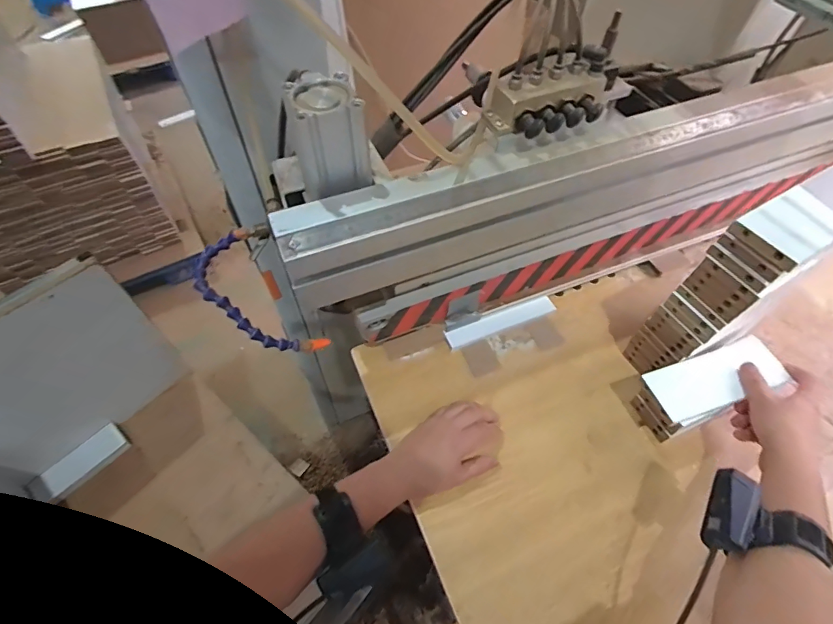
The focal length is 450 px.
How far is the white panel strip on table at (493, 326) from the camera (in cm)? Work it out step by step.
Endpoints: (445, 337), (555, 305)
Actual size ≈ 16.2 cm
Apparent size = √((555 - 445)² + (337 - 305)²) = 115 px
Distance = focal length × actual size / apparent size = 450 × 16.2 / 115 = 63.4 cm
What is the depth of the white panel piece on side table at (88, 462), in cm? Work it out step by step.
Endpoints: (37, 497), (122, 432)
Actual size ≈ 21.0 cm
Apparent size = √((122 - 37)² + (497 - 432)²) = 107 px
Distance = focal length × actual size / apparent size = 450 × 21.0 / 107 = 88.3 cm
